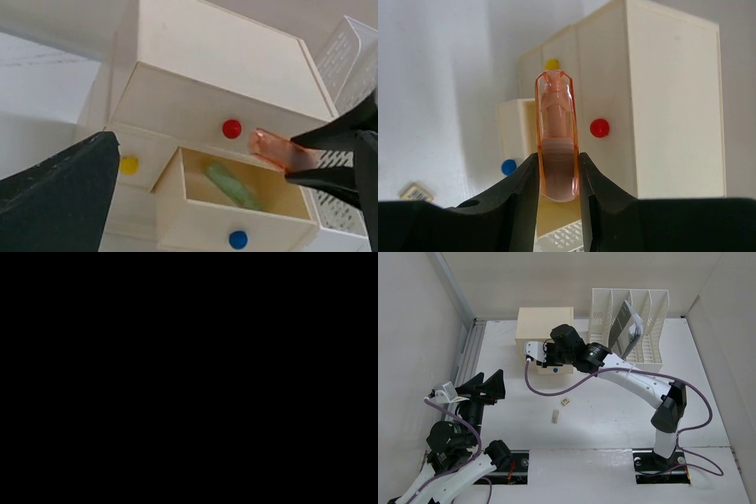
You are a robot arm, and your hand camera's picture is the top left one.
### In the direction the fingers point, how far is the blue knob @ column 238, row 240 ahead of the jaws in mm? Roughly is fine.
89 mm.

